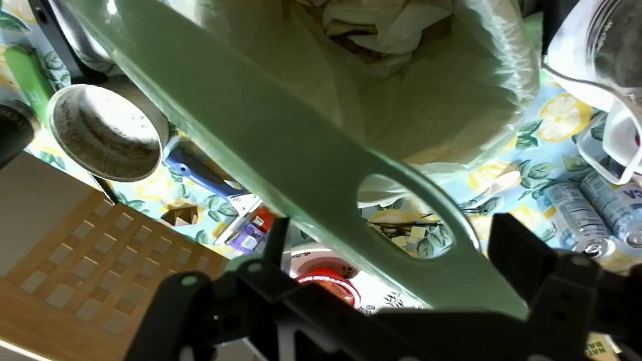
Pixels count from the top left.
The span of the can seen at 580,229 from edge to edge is 6.1 cm.
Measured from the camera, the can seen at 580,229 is 49.2 cm away.
